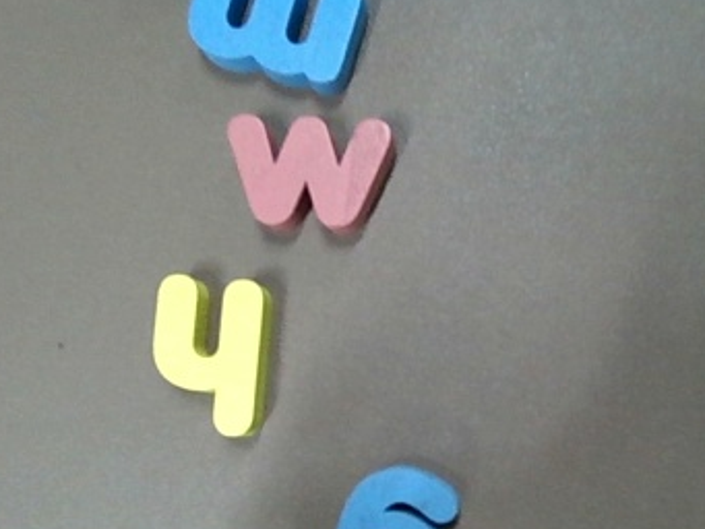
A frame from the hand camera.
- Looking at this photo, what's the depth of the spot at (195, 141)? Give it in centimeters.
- About 19.3 cm.
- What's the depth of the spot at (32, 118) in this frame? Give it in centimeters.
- About 20.1 cm.
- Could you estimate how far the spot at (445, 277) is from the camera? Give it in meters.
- About 0.177 m.
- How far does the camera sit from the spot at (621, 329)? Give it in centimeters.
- About 16.8 cm.
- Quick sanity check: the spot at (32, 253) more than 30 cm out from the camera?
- Nope.
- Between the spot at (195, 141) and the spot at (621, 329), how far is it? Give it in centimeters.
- About 10.4 cm.
